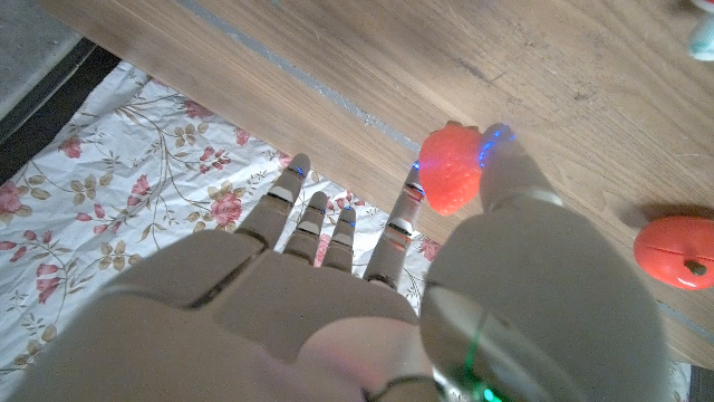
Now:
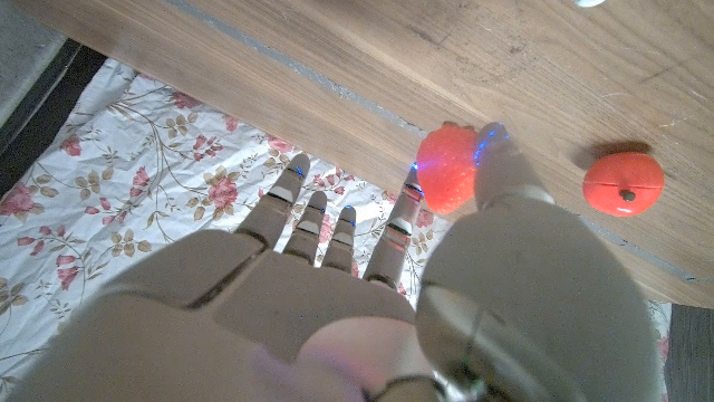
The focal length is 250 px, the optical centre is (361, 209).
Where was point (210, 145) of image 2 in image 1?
[218, 158]
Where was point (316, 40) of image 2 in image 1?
[348, 64]
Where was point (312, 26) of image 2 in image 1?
[347, 49]
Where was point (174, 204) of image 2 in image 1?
[173, 218]
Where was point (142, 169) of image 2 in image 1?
[143, 177]
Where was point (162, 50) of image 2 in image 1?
[179, 58]
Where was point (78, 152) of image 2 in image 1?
[78, 154]
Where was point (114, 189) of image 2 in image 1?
[111, 196]
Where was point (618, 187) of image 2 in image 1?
[682, 255]
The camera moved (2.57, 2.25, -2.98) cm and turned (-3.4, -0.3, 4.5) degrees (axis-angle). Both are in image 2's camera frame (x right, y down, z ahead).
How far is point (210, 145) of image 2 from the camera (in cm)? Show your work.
Same point in image 1: (218, 158)
Lens distortion: small
Corrected for the turn = (218, 158) rotated by (3.4, 0.3, -4.5) degrees = (214, 154)
Parallax in y = 154 - 145 = 9 px, too small to triangulate
Estimated depth ≈ 51.7 cm
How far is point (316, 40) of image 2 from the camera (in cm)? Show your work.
Same point in image 1: (348, 64)
Lens distortion: small, but non-square pixels can throw off triangulation
Estimated depth ≈ 26.4 cm
